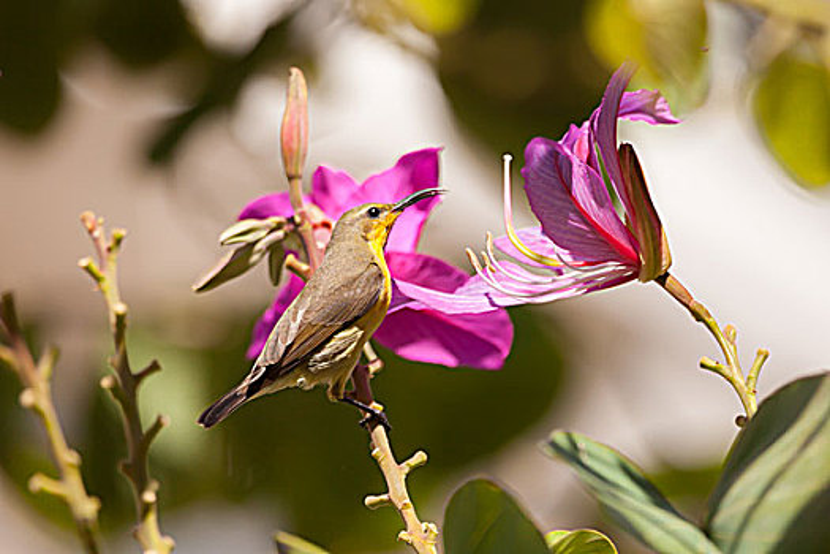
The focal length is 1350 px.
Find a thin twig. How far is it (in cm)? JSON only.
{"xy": [723, 342], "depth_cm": 38.5}
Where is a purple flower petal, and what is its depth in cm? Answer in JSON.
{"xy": [544, 288], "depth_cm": 43.3}
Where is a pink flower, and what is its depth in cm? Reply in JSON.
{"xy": [407, 266], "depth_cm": 45.7}
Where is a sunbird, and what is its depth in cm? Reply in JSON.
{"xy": [326, 312], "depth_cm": 41.5}
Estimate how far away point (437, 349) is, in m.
0.459
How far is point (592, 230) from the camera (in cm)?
41.8
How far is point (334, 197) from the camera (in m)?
0.475
